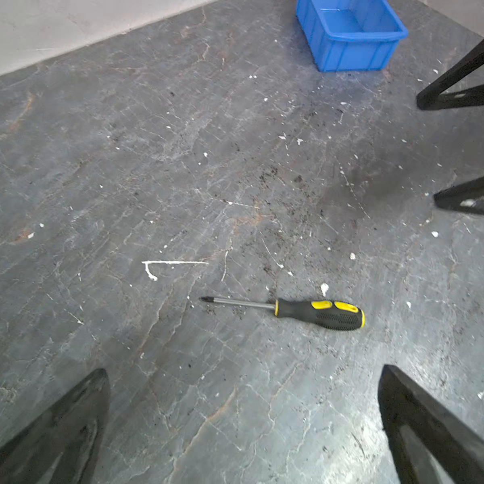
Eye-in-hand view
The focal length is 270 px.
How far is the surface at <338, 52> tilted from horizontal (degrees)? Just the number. 82
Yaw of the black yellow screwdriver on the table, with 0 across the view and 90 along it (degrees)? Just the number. 9
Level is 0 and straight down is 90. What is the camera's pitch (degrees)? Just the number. 64
